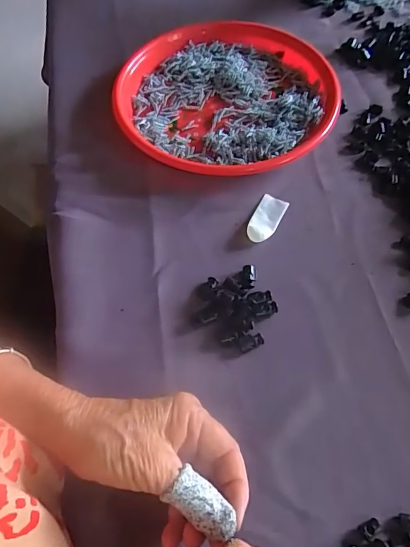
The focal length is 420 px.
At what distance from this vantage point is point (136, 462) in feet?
0.797

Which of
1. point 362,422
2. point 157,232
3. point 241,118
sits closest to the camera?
point 362,422

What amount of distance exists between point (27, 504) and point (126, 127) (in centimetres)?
34.0

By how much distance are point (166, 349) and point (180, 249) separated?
0.319 ft

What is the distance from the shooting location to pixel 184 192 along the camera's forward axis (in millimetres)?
418

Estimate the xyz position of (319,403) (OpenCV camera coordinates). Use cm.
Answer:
(8.8, 9.9, 32.0)

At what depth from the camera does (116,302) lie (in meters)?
0.365

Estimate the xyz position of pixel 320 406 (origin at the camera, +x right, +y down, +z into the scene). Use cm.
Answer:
(8.8, 10.1, 31.9)

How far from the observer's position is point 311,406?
12.56 inches

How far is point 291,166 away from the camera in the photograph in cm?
41.7

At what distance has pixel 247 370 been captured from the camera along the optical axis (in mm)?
332

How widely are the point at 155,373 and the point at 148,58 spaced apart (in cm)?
37.5

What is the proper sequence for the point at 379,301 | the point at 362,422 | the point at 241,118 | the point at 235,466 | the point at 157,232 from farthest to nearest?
the point at 241,118 > the point at 157,232 > the point at 379,301 > the point at 362,422 > the point at 235,466

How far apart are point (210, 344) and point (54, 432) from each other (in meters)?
0.135

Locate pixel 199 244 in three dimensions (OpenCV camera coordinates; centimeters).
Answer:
(-0.5, -2.7, 39.2)

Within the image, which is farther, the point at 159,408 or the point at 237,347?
the point at 237,347

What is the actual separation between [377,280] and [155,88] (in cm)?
32.7

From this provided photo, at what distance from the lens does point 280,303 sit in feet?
1.165

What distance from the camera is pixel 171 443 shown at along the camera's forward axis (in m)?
0.260

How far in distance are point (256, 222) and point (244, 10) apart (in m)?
0.384

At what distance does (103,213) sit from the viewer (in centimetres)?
41.1

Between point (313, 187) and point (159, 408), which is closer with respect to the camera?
point (159, 408)
